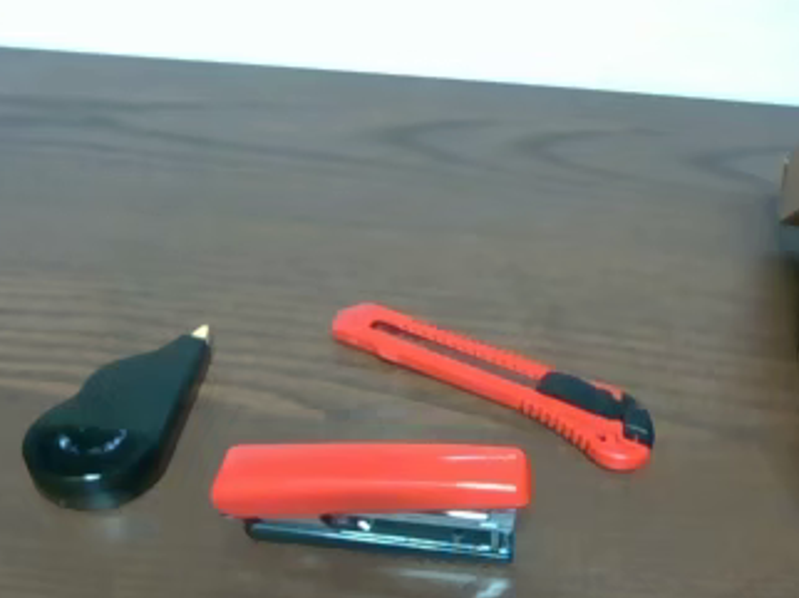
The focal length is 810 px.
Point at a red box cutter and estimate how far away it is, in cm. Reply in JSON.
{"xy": [584, 408], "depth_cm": 32.0}
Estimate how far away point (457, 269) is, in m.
0.41
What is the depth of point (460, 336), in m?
0.35
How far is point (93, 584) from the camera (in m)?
0.26
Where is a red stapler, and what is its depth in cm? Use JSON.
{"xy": [368, 495], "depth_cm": 25.6}
